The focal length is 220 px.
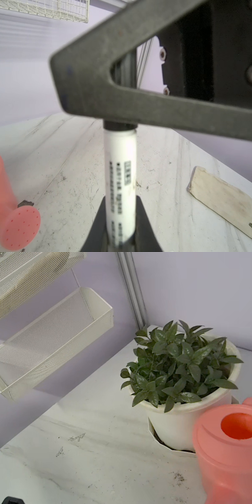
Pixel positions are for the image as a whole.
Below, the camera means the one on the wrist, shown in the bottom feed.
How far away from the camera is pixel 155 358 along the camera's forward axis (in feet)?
1.187

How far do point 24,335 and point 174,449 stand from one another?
0.447 m

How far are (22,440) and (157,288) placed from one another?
56.8cm

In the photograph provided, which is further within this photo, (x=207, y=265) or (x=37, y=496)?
(x=207, y=265)

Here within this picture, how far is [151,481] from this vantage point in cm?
41.2

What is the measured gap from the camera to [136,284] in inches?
28.99

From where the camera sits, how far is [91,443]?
0.512 metres

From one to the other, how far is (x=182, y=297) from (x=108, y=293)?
8.49 inches

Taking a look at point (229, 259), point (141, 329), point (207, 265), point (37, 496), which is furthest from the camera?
point (141, 329)

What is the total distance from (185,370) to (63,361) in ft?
1.043

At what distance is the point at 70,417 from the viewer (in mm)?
599

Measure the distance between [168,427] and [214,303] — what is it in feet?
1.069

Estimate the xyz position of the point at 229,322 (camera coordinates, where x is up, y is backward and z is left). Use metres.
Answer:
(0.112, -0.573, -0.221)

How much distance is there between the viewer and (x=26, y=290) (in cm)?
43.8

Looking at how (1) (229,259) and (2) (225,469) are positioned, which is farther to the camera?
(1) (229,259)

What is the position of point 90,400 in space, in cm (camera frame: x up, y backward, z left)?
(-6.1, -62.4, 10.5)

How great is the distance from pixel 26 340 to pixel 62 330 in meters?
0.103

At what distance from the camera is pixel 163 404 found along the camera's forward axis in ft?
1.103

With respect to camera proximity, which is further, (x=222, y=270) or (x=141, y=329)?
(x=141, y=329)

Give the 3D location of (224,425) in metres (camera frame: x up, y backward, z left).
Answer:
(-0.060, -0.327, -0.125)

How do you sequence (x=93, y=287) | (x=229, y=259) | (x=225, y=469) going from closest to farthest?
(x=225, y=469) → (x=229, y=259) → (x=93, y=287)

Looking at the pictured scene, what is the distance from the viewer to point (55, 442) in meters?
0.549

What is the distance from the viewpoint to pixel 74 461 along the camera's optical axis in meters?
0.488
